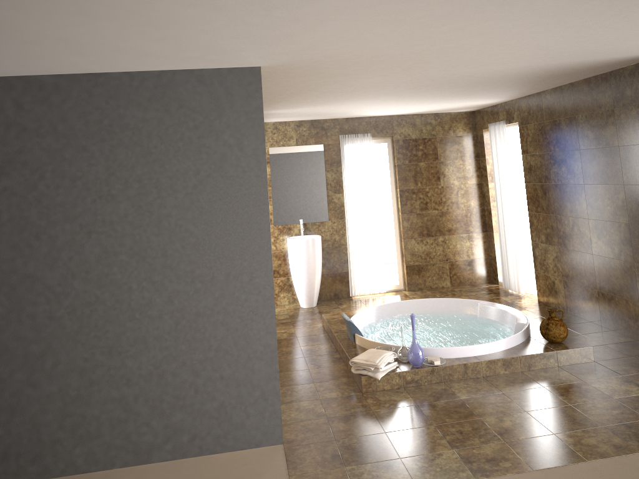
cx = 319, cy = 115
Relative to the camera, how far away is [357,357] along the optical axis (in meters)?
4.40

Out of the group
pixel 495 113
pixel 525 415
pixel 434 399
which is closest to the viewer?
pixel 525 415

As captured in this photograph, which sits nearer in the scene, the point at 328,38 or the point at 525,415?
the point at 328,38

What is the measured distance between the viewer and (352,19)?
278 centimetres

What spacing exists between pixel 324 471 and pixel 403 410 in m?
0.92

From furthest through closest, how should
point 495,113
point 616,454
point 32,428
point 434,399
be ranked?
point 495,113, point 434,399, point 32,428, point 616,454

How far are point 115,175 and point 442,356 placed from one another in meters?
3.02

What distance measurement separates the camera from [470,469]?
3.06 m

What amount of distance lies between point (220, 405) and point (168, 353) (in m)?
0.47

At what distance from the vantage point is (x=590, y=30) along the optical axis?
11.2 feet

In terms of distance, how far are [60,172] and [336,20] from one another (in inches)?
82.3

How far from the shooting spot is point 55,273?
135 inches

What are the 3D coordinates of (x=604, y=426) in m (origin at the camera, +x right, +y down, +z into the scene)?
(1.81, 1.98, 3.43)

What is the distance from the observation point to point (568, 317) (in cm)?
581

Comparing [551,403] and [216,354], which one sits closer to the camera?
[216,354]

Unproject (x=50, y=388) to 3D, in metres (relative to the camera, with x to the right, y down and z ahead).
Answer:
(-1.67, 1.69, 3.34)

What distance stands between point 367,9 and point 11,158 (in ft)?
8.19

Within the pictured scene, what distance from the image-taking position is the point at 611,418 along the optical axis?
3535 millimetres

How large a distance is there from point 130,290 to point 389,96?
335 cm

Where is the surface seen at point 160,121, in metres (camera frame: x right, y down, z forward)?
(-1.07, 0.04, 3.63)

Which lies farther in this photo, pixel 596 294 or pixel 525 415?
pixel 596 294

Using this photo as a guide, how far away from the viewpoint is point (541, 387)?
408 centimetres

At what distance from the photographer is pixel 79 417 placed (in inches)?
132
